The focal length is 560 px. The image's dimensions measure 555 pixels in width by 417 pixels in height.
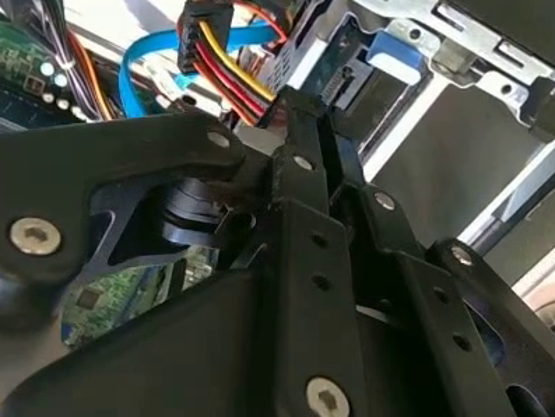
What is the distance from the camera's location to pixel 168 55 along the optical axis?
0.27 m

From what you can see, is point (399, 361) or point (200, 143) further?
point (200, 143)

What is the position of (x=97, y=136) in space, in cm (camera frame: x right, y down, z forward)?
(-3.2, -1.3, 9.7)

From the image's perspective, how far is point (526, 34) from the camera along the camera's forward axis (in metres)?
0.15

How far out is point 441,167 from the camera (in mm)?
260

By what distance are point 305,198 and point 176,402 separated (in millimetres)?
56

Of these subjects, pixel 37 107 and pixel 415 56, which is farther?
pixel 37 107

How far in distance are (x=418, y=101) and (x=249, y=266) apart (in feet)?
0.35

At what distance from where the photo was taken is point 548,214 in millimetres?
183

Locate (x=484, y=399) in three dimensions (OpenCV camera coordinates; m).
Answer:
(0.029, 0.027, 0.080)

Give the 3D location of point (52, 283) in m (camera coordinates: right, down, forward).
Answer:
(-0.028, 0.009, 0.071)

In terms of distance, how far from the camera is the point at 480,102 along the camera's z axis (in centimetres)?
24.8

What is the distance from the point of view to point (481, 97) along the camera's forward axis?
24.9cm

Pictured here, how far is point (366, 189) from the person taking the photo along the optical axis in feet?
0.45

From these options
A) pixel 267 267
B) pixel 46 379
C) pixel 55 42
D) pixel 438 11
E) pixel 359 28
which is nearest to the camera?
pixel 46 379

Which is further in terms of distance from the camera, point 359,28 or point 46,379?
point 359,28

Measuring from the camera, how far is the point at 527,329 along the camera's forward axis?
108 millimetres

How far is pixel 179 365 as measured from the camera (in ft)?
0.23

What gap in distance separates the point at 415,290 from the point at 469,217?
0.11 meters

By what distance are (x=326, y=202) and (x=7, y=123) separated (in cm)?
25.5

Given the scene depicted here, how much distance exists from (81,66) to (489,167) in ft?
0.62

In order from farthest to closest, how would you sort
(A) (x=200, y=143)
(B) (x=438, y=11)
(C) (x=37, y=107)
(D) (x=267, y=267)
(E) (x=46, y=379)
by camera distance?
(C) (x=37, y=107) → (B) (x=438, y=11) → (A) (x=200, y=143) → (D) (x=267, y=267) → (E) (x=46, y=379)

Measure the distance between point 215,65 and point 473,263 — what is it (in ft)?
0.31
